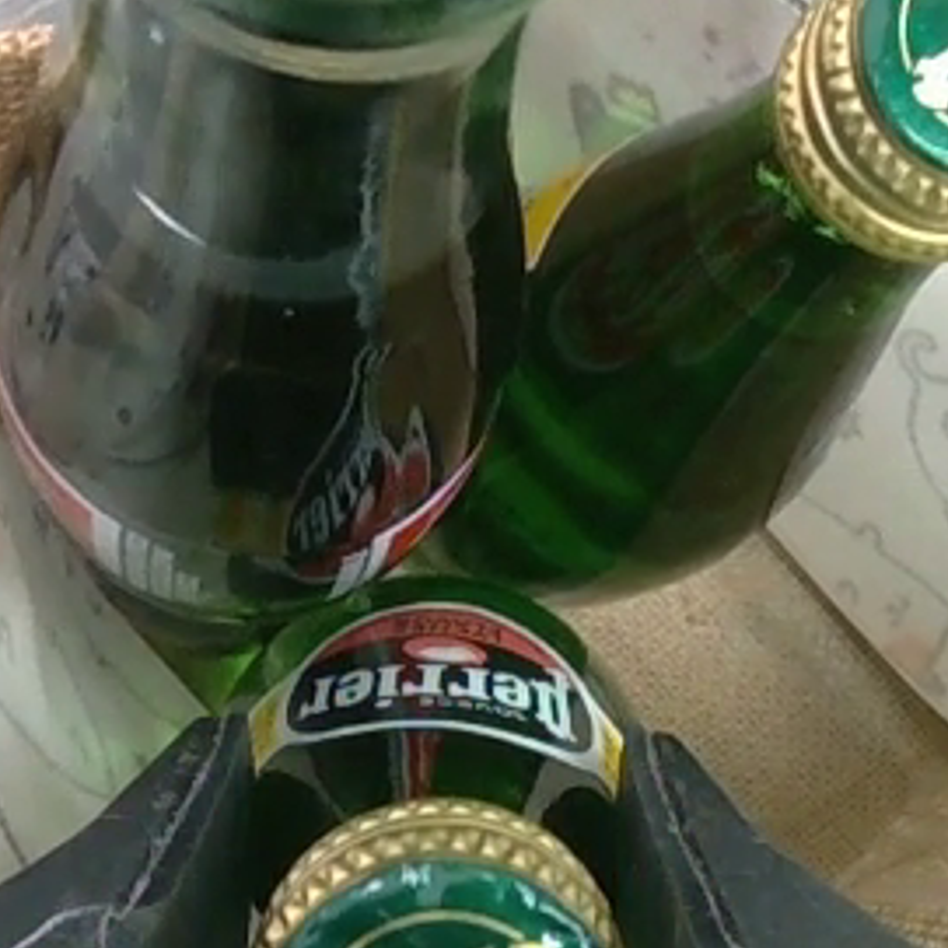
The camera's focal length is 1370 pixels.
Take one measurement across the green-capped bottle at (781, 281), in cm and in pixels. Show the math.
Physical size ~ 3.8 cm
Endpoints: (629, 144), (868, 359)
Size in the image = sqrt((868 - 629)**2 + (359 - 144)**2) = 321 px
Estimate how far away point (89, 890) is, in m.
0.098
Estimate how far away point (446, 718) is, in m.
0.125
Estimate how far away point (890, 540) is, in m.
0.268
